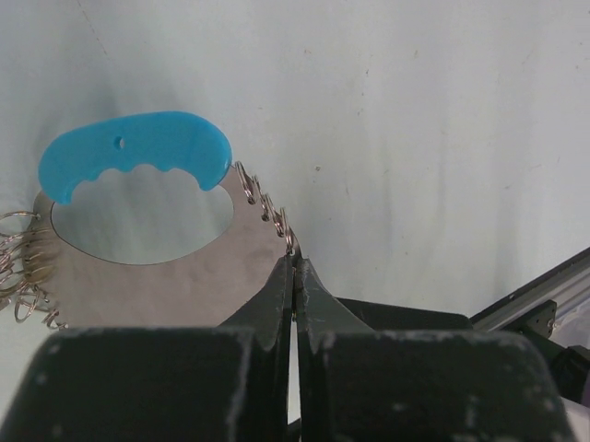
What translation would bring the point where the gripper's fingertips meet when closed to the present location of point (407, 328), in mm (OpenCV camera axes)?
(61, 39, 46)

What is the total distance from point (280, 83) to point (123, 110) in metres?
0.10

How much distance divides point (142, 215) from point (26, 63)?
0.10m

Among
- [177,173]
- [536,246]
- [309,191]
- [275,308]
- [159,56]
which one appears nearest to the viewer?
[275,308]

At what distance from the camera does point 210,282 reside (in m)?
0.20

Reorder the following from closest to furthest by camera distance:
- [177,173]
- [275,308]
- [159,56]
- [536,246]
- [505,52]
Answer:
[275,308] → [159,56] → [177,173] → [505,52] → [536,246]

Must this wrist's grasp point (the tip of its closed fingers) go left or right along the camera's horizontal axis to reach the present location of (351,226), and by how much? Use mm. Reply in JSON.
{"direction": "right", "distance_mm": 49}

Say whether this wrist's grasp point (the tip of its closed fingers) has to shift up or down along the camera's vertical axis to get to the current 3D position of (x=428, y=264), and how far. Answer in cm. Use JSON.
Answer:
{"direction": "down", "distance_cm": 2.6}

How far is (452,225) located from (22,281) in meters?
0.37

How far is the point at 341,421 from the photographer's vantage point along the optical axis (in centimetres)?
3.1

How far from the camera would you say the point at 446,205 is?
375 millimetres

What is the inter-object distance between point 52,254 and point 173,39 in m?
0.14

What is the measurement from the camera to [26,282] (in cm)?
20.3

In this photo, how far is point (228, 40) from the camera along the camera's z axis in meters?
0.23

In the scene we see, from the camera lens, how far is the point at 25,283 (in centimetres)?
20.4

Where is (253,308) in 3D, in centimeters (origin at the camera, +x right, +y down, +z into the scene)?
(-1.2, 2.2, 9.4)

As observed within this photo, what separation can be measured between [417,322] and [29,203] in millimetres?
227

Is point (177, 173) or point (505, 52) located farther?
point (505, 52)

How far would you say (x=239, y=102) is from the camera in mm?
243

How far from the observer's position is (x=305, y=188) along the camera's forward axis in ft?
0.94

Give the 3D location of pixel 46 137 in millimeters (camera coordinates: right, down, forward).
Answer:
(-139, -48, 197)

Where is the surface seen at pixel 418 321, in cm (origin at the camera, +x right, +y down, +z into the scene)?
(6.6, 5.4, 19.9)

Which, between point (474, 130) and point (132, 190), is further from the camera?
point (474, 130)

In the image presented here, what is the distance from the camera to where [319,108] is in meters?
0.27

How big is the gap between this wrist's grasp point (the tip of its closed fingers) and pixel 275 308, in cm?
5.7

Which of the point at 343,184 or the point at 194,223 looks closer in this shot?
the point at 194,223

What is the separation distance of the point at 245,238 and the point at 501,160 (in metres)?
0.34
